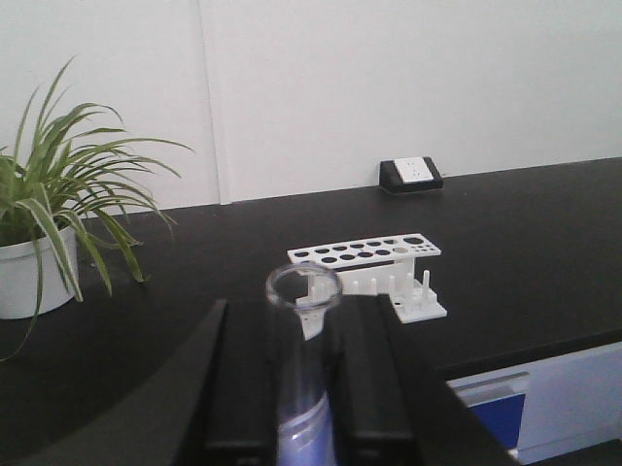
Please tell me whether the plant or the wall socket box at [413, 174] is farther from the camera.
the wall socket box

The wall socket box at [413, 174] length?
15.6 cm

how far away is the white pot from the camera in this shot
69.6 cm

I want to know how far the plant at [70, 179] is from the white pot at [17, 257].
13.6 cm

